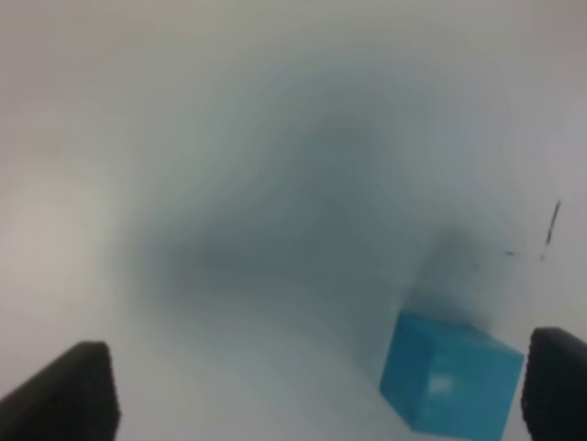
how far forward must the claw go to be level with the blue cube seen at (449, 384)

7.5 cm.

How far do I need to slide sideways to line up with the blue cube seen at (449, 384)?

Right by 5.6 cm.

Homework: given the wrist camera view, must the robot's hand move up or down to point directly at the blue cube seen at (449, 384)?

Down.

